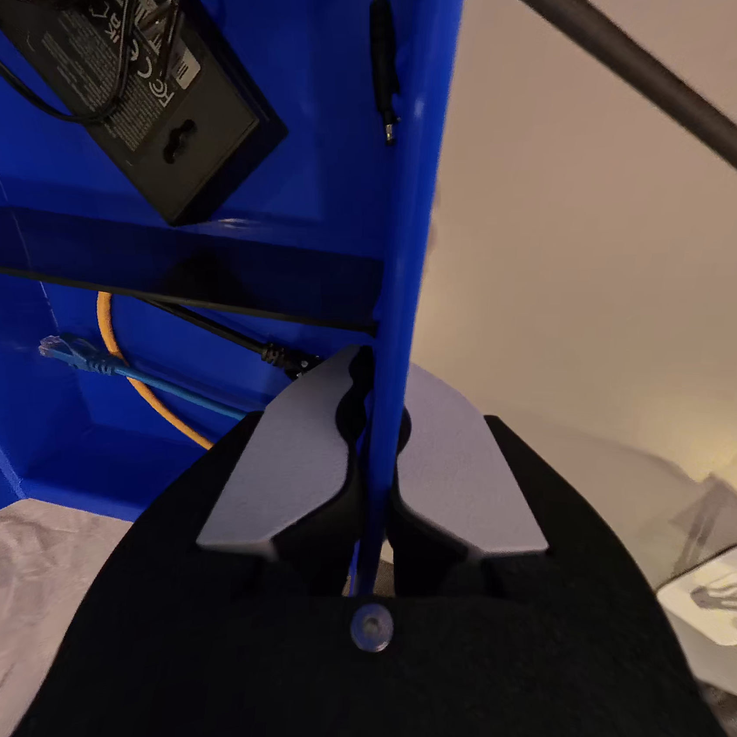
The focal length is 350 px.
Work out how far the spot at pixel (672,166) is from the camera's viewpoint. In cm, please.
The depth is 30.1 cm.

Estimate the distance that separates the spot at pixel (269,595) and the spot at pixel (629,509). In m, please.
That's roughly 0.558 m.

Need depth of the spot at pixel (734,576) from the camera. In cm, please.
It's about 52.5 cm away.

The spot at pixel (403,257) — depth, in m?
Looks like 0.062 m.

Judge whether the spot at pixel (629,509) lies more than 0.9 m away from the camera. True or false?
False

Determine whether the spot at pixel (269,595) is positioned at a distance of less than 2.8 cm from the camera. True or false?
False

